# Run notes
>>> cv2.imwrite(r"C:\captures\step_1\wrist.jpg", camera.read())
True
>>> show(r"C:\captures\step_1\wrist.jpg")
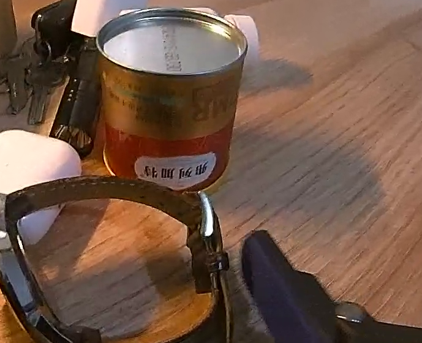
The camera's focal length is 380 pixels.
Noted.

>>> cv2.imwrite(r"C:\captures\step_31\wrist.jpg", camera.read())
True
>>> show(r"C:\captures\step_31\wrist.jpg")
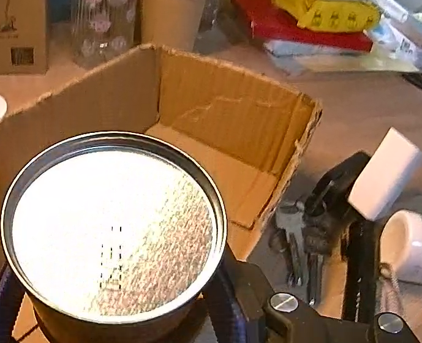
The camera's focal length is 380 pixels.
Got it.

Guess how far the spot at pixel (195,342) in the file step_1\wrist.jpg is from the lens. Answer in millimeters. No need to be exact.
The camera is separated from the spot at pixel (195,342) in the file step_1\wrist.jpg by 114 mm.

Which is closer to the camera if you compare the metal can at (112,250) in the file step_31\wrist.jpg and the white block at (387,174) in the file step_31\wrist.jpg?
Between the metal can at (112,250) in the file step_31\wrist.jpg and the white block at (387,174) in the file step_31\wrist.jpg, the one that comes first in depth is the metal can.

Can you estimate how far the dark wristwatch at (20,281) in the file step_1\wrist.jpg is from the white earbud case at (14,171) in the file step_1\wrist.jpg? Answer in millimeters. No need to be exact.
The distance from the white earbud case at (14,171) in the file step_1\wrist.jpg to the dark wristwatch at (20,281) in the file step_1\wrist.jpg is 60 mm.

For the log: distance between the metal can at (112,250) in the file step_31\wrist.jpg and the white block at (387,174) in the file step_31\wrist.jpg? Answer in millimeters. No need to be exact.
Going straight from the metal can at (112,250) in the file step_31\wrist.jpg to the white block at (387,174) in the file step_31\wrist.jpg covers 198 mm.

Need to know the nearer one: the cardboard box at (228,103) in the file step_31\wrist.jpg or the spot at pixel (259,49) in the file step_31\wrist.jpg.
Comparing the cardboard box at (228,103) in the file step_31\wrist.jpg with the spot at pixel (259,49) in the file step_31\wrist.jpg, the nearer to the camera is the cardboard box at (228,103) in the file step_31\wrist.jpg.

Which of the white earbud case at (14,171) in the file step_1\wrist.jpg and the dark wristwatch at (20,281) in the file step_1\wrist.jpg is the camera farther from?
Of the white earbud case at (14,171) in the file step_1\wrist.jpg and the dark wristwatch at (20,281) in the file step_1\wrist.jpg, the one sitting further away is the white earbud case.

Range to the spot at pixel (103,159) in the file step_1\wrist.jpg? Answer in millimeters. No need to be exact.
From the lens, the spot at pixel (103,159) in the file step_1\wrist.jpg is about 163 mm away.

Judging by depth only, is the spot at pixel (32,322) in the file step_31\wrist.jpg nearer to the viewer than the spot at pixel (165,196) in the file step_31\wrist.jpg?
No

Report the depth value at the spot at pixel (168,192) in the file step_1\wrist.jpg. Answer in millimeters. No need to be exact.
The camera is separated from the spot at pixel (168,192) in the file step_1\wrist.jpg by 118 mm.

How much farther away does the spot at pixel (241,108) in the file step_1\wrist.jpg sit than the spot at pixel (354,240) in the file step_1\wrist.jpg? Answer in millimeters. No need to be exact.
The range offset of the spot at pixel (241,108) in the file step_1\wrist.jpg beyond the spot at pixel (354,240) in the file step_1\wrist.jpg is 55 mm.

